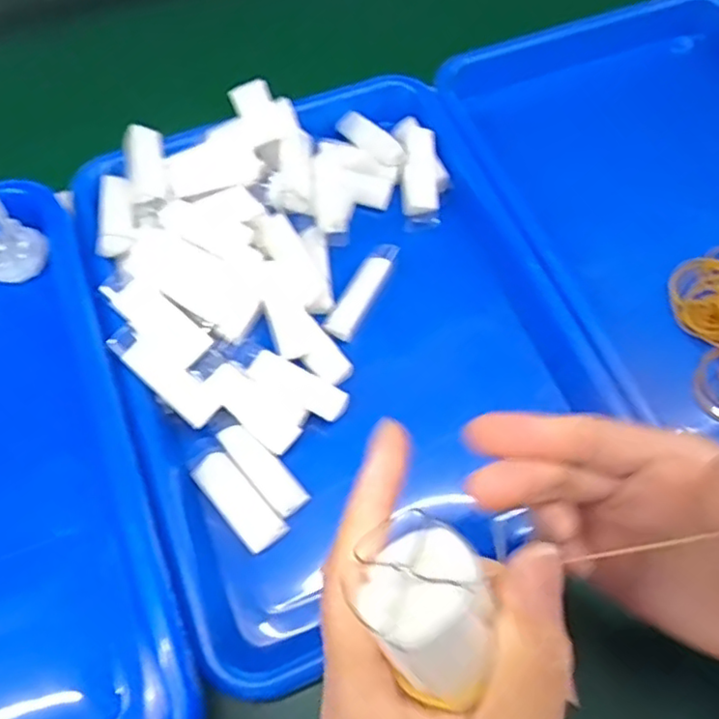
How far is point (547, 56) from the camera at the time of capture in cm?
46.4

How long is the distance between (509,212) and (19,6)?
1.159 m

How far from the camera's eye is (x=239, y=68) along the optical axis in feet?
4.404

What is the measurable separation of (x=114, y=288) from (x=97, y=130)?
1.129m

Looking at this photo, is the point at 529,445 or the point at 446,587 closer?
the point at 446,587

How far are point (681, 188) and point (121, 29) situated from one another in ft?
3.805

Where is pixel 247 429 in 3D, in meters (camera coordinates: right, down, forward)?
(-0.060, 0.038, 0.346)

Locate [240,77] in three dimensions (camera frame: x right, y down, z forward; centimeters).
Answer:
(-25.0, -58.9, 134.5)

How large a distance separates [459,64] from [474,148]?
69mm

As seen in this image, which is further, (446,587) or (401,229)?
(401,229)

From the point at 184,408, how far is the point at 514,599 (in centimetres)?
22.1

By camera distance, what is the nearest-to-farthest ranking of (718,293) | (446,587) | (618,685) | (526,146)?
1. (446,587)
2. (618,685)
3. (718,293)
4. (526,146)

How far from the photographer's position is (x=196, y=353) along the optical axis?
0.360 metres

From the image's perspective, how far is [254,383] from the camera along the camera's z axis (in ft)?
1.169

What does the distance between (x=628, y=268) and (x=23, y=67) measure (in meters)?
1.247

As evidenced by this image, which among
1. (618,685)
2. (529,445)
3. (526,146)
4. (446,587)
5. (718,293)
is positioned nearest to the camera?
(446,587)

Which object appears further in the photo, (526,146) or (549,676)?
(526,146)

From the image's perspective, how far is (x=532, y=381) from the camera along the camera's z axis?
1.258ft

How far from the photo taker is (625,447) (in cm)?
23.9

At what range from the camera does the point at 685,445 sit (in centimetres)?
24.0

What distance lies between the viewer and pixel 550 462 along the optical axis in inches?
9.26

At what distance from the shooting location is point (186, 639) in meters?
0.295

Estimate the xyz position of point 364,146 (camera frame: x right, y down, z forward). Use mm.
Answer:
(4, -140, 423)
